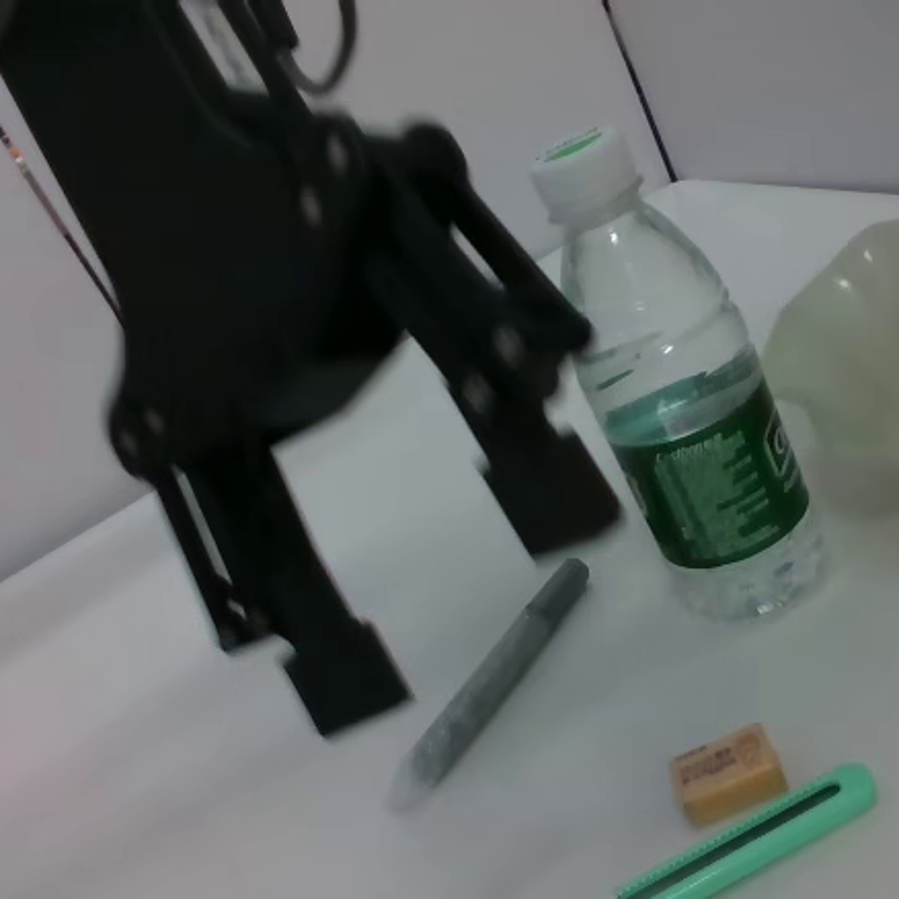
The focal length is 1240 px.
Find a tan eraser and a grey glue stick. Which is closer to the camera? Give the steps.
Tan eraser: at (729, 772), depth ≈ 37.4 cm
Grey glue stick: at (493, 680), depth ≈ 47.3 cm
Comparison: 37.4 < 47.3
Answer: tan eraser
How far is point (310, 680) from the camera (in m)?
0.304
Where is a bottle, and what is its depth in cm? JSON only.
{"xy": [692, 440], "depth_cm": 41.3}
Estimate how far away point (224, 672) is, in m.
0.587
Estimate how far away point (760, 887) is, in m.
0.351
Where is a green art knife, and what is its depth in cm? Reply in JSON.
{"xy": [719, 873], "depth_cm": 35.2}
